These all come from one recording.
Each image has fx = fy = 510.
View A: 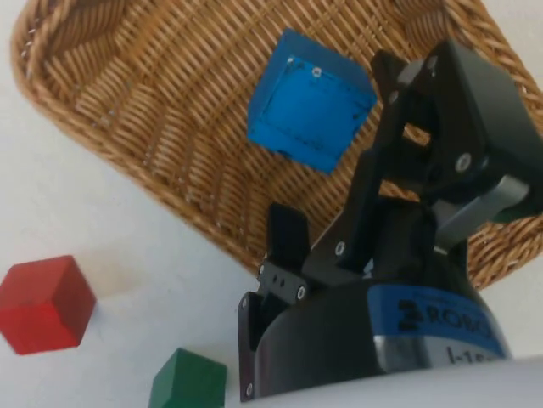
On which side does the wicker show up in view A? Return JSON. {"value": "left"}
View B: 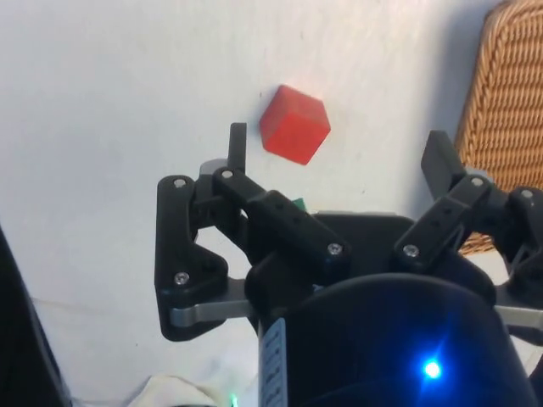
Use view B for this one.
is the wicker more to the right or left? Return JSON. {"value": "right"}
